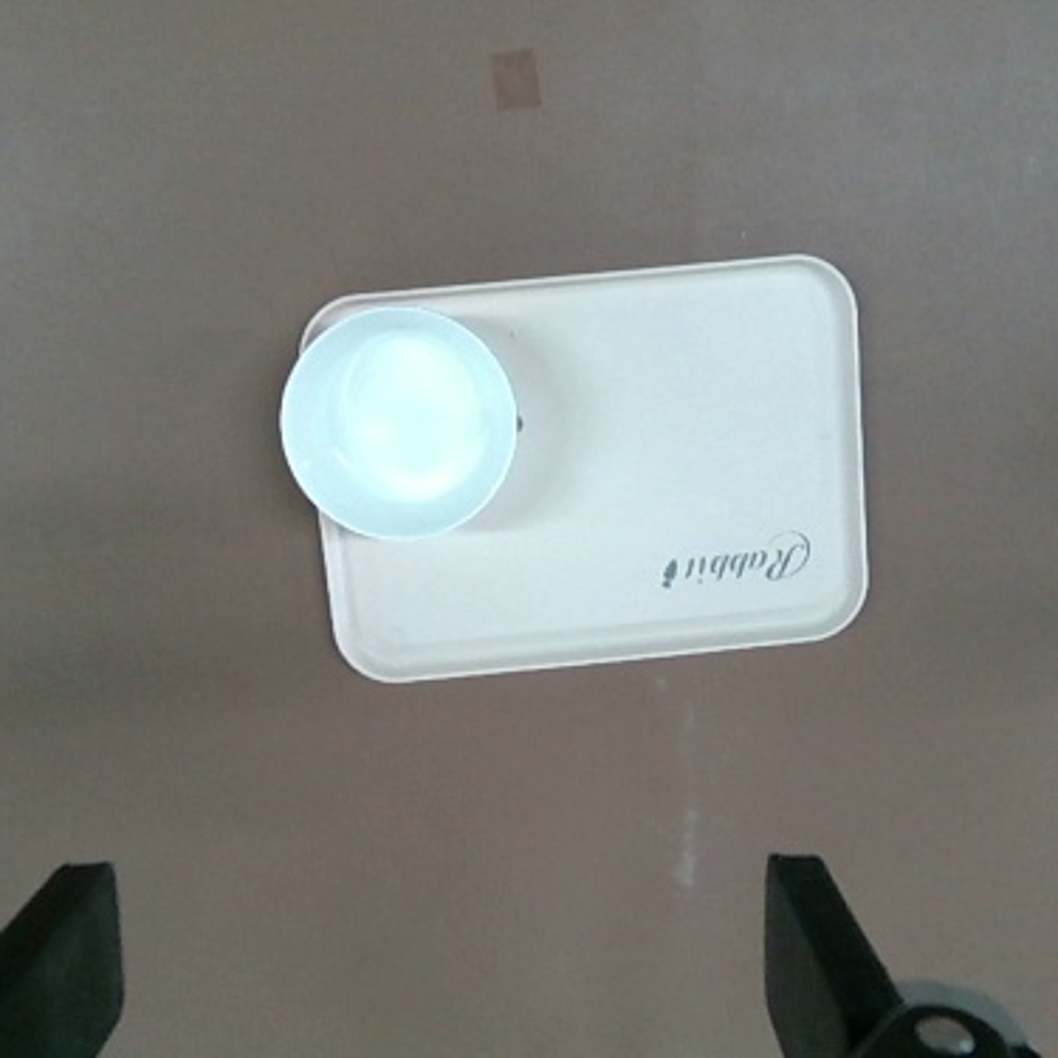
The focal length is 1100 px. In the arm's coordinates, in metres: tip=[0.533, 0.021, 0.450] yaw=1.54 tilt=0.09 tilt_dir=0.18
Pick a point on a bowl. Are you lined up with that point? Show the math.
Bowl: pixel (399, 399)
Going straight down, the gripper lands at: (482, 441)
Error right in the image ≈ -0.045 m
Error up in the image ≈ 0.023 m
Image right, in the arm's axes = (cos(yaw), sin(yaw)) = (cos(1.54), sin(1.54)) = (0.031, 1.000)
Image up, in the arm's axes = (-sin(yaw), cos(yaw)) = (-1.000, 0.031)
Move = error right × image right + error up × image up = -0.045 × (0.031, 1.000) + 0.023 × (-1.000, 0.031) = (-0.024, -0.044) m
New position = tip + move = (0.533, 0.021) + (-0.024, -0.044) = (0.509, -0.023) m
Length of the move = √((-0.024)² + (-0.044)²) = 0.050 m
Lined up (within 0.02 m)? 0.050 ≥ 0.02, so no
